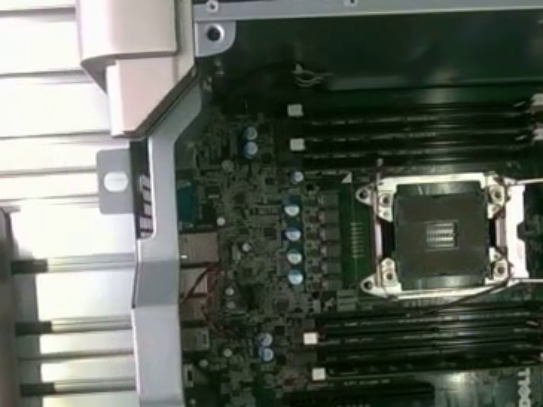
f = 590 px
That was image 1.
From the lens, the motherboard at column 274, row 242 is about 0.357 meters away.
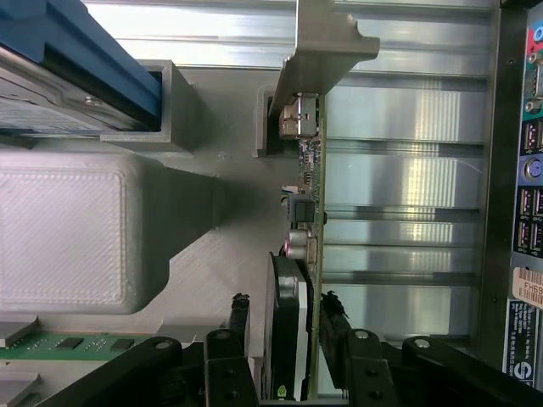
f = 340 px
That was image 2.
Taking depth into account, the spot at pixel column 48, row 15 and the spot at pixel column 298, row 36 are 0.058 meters apart.
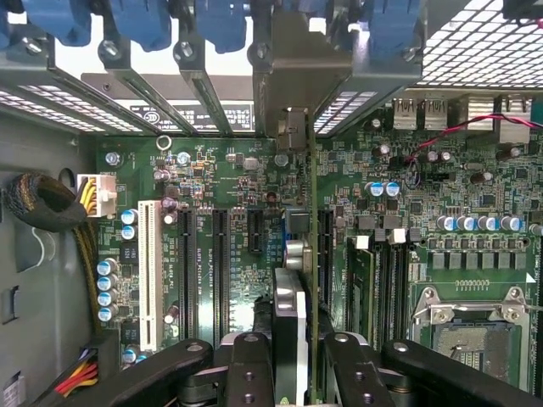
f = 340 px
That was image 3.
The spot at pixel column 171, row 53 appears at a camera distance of 0.090 meters.
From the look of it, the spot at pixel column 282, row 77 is 0.101 meters from the camera.
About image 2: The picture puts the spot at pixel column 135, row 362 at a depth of 0.088 meters.
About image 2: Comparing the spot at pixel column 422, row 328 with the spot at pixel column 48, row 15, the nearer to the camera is the spot at pixel column 48, row 15.
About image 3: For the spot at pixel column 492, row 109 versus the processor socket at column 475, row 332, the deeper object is the processor socket at column 475, row 332.
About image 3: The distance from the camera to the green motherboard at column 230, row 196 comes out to 0.199 meters.
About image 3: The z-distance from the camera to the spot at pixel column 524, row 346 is 0.209 meters.
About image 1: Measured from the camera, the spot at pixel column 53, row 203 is 0.370 meters away.
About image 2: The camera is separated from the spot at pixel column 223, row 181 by 0.194 meters.
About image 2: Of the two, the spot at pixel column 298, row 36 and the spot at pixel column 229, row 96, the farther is the spot at pixel column 229, row 96.
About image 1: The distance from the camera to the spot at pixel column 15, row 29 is 0.375 meters.
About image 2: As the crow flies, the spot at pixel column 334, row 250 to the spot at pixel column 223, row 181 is 0.079 meters.
